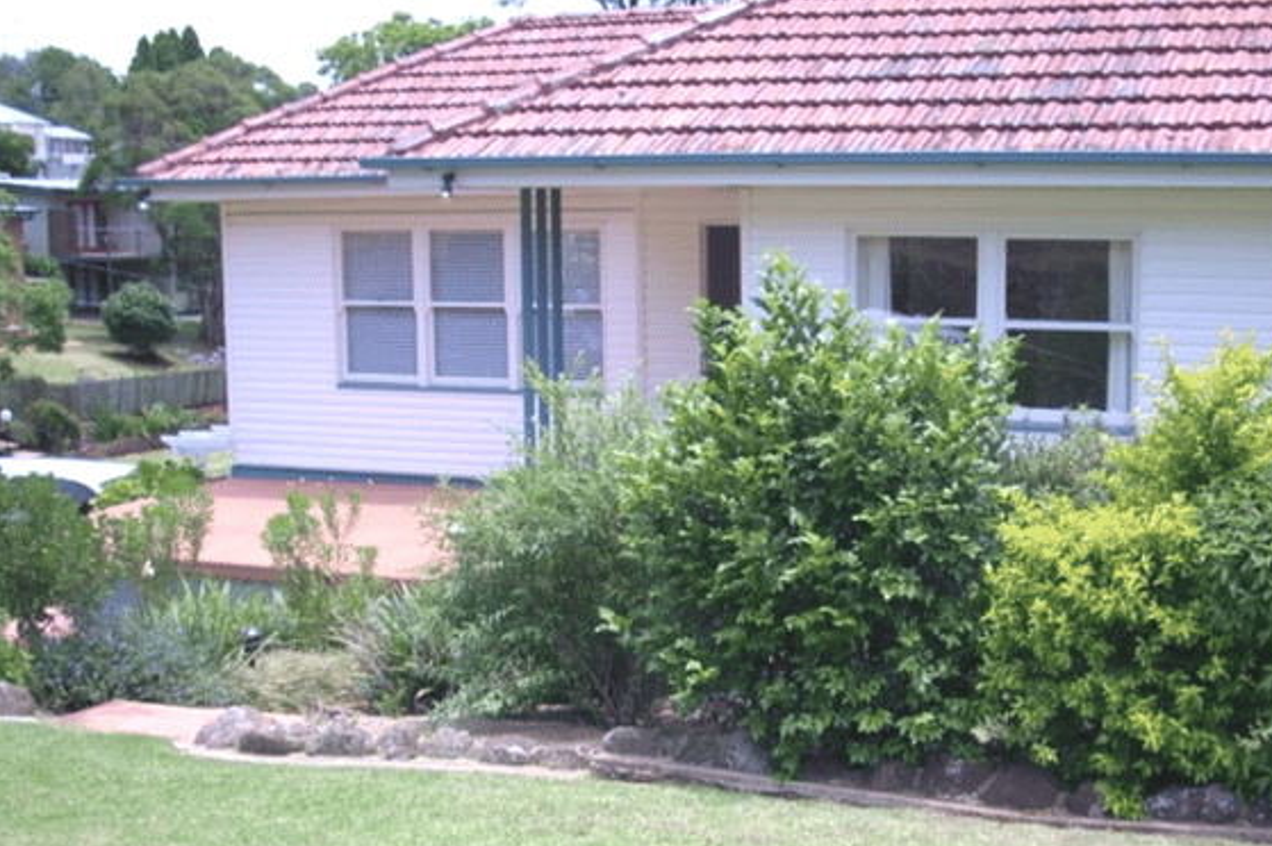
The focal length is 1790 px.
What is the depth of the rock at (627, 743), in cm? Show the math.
Edges: (601, 739), (661, 743)
Actual size ≈ 29.0 cm
Size in the image = √((661 - 601)² + (743 - 739)²) = 60 px
Distance = focal length × actual size / size in the image = 1790 × 29.0 / 60 = 865.2 cm
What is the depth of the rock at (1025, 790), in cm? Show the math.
Edges: (978, 789), (1062, 800)
Actual size ≈ 37.8 cm
Size in the image = √((1062 - 978)² + (800 - 789)²) = 85 px
Distance = focal length × actual size / size in the image = 1790 × 37.8 / 85 = 796.0 cm
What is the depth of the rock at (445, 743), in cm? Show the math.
Edges: (418, 742), (473, 746)
Actual size ≈ 27.5 cm
Size in the image = √((473 - 418)² + (746 - 742)²) = 55 px
Distance = focal length × actual size / size in the image = 1790 × 27.5 / 55 = 895.0 cm
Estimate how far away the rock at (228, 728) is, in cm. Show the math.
Edges: (248, 707), (209, 749)
Actual size ≈ 29.7 cm
Size in the image = √((248 - 209)² + (749 - 707)²) = 57 px
Distance = focal length × actual size / size in the image = 1790 × 29.7 / 57 = 932.7 cm
